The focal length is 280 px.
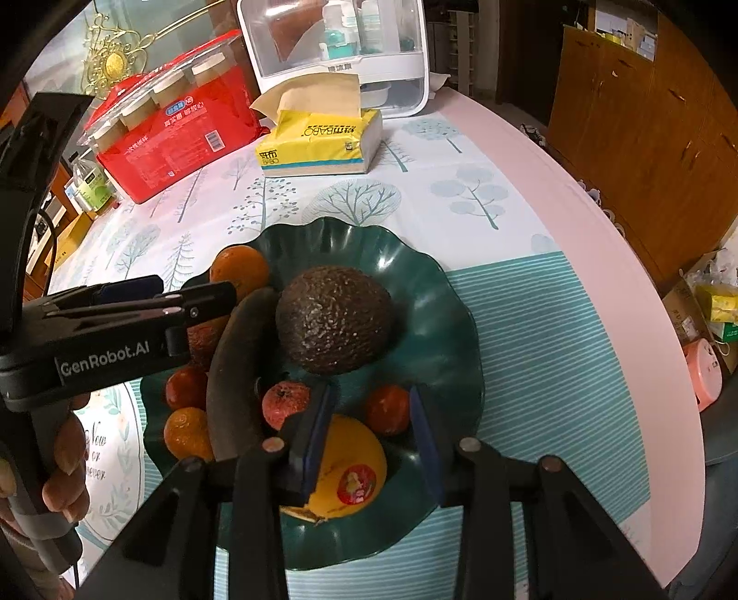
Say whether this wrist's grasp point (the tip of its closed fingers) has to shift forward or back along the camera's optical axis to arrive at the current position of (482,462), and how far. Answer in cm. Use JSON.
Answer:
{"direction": "back", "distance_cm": 6.0}

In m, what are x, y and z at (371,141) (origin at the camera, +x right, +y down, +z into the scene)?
(0.001, -0.200, 0.277)

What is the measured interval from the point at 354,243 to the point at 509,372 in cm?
14.2

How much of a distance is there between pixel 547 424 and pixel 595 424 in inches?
1.66

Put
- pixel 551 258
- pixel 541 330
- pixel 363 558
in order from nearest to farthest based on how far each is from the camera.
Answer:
pixel 363 558 → pixel 541 330 → pixel 551 258

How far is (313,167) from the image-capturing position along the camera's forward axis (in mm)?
283

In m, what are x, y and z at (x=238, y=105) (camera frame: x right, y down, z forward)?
(-0.212, -0.342, 0.321)

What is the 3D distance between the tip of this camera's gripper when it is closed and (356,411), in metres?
0.038

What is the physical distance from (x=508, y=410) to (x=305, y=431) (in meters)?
0.130

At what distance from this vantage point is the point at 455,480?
6.8cm

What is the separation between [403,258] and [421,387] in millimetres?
101

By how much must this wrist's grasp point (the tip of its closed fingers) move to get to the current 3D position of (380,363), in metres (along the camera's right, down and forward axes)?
(0.005, -0.008, 0.043)

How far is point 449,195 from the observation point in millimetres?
252

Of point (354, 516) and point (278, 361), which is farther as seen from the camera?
point (278, 361)

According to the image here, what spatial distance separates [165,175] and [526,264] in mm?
551

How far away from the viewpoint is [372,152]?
0.290 meters

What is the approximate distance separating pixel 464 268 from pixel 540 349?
85 millimetres

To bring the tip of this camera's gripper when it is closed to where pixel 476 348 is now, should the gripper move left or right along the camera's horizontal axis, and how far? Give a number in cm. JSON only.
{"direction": "right", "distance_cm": 5.9}

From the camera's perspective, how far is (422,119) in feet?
1.151

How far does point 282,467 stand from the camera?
0.071 m

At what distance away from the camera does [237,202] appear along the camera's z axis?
0.295 metres

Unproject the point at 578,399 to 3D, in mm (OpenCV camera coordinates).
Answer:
(142, 56, 148)

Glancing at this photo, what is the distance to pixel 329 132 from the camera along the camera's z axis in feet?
0.817

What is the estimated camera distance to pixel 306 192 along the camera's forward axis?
28.1cm

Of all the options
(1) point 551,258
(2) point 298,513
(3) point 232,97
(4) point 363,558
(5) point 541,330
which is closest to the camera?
(4) point 363,558

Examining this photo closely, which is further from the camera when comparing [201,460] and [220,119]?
[220,119]

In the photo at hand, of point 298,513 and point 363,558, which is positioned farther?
point 298,513
